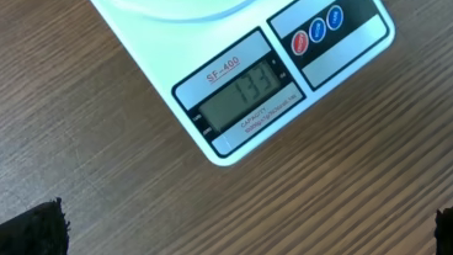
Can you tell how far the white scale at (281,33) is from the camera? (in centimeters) 25 cm
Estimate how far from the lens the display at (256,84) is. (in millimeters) 253 mm
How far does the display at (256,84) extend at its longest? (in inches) 2 in
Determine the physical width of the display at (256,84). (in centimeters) 2 cm
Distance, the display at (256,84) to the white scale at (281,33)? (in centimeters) 4 cm
